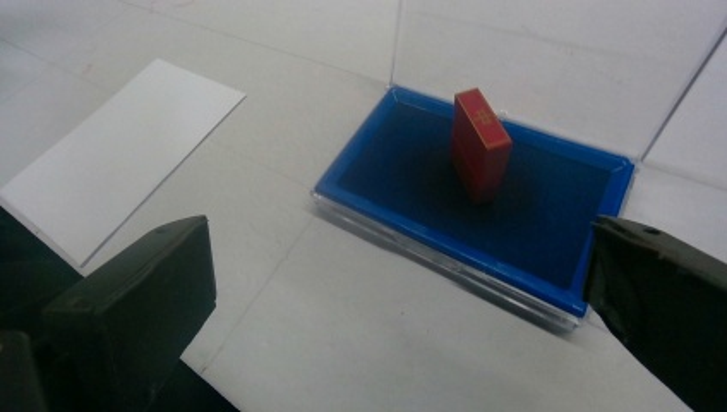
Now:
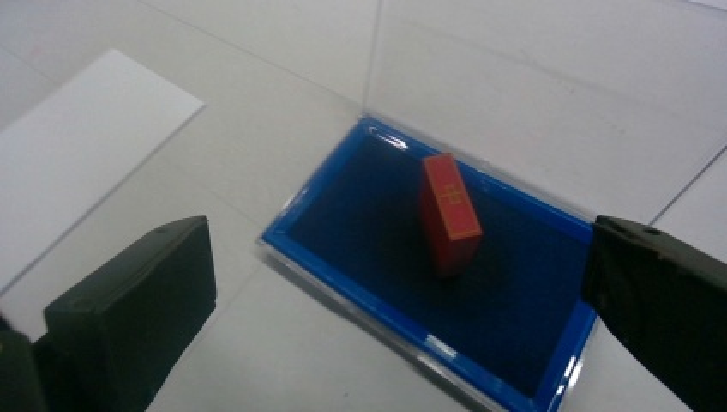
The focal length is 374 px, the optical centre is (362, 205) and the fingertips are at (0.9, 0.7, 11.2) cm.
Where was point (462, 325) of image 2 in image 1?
[500, 240]
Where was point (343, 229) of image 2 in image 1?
[386, 175]
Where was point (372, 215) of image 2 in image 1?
[410, 162]
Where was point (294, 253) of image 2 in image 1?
[344, 198]
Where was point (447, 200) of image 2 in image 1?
[480, 121]
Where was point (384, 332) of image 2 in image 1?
[431, 256]
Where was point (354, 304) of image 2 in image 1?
[402, 234]
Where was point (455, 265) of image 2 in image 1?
[489, 187]
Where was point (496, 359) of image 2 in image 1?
[533, 264]
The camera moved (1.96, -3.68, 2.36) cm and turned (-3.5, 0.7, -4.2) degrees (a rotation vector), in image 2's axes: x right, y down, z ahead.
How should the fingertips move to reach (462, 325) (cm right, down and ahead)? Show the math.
In image 1: (500, 240)
Lens distortion: small
With the camera's turn undone = (500, 240) rotated by (3.5, -0.7, 4.2) degrees = (492, 227)
Disparity in y = 227 - 325 = -98 px
Pixels from centre = 227 - 205 = 22 px
Depth = (focal length * move down - pixels from centre * move ahead) / disparity = (374 * (-3.68) - 22 * 2.36) / (-98) = (-1376.32 - 51.92) / (-98) = -1428.24 / (-98) = 14.6 cm
Right of the camera = (x - centre x) * depth / focal length = (462 - 362) * 14.6 / 374 = 3.9 cm
Down from the camera = (y - centre y) * depth / focal length = (325 - 205) * 14.6 / 374 = 4.7 cm
Offset = (right, down, depth) - fingertips = (3.9, 4.7, 14.6) - (0.9, 0.7, 11.2) = (3.0, 4.0, 3.4) cm
Would closing now pinch that exact spot? no
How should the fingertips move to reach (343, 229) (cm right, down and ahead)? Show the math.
In image 1: (386, 175)
Lens distortion: small
With the camera's turn undone = (386, 175) rotated by (3.5, -0.7, 4.2) degrees = (385, 154)
Disparity in y = 154 - 229 = -75 px
Pixels from centre = 154 - 205 = -51 px
Depth = (focal length * move down - pixels from centre * move ahead) / disparity = (374 * (-3.68) - (-51) * 2.36) / (-75) = (-1376.32 - (-120.36)) / (-75) = -1255.96 / (-75) = 16.7 cm
Right of the camera = (x - centre x) * depth / focal length = (343 - 362) * 16.7 / 374 = -0.8 cm
Down from the camera = (y - centre y) * depth / focal length = (229 - 205) * 16.7 / 374 = 1.1 cm
Offset = (right, down, depth) - fingertips = (-0.8, 1.1, 16.7) - (0.9, 0.7, 11.2) = (-1.7, 0.4, 5.5) cm
Would closing now pinch that exact spot? no
